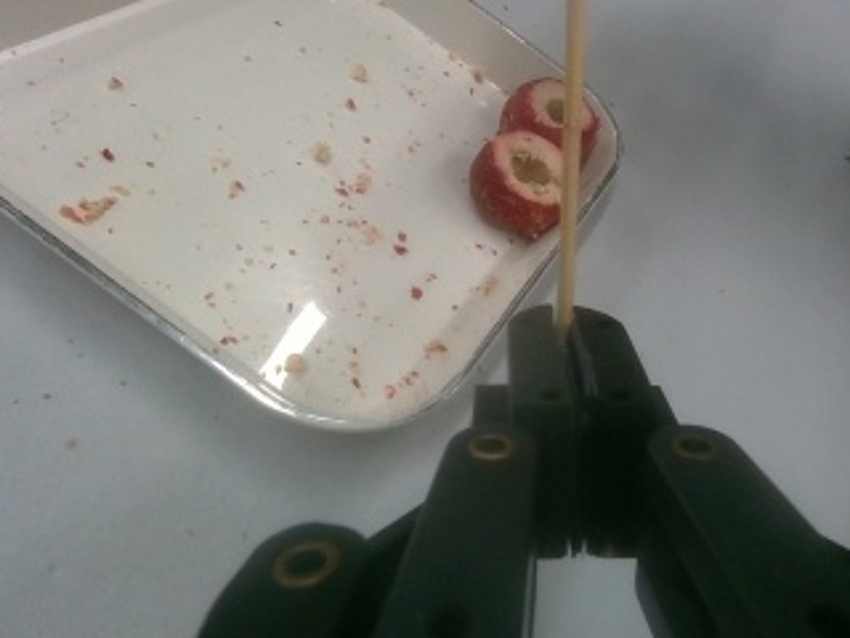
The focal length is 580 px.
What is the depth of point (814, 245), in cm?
23.6
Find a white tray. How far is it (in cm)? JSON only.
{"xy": [280, 253], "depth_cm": 14.4}
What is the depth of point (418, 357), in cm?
14.5
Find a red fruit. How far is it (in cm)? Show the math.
Position in the image: (519, 163)
Endpoints: (513, 232), (518, 131)
Span in pixels = sqrt((518 - 513)**2 + (232 - 131)**2) = 101 px
True span ~ 3.0 cm
Depth = focal length * true span / span in pixels = 580 * 3.0 / 101 = 17.2 cm
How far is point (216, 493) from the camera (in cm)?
11.6
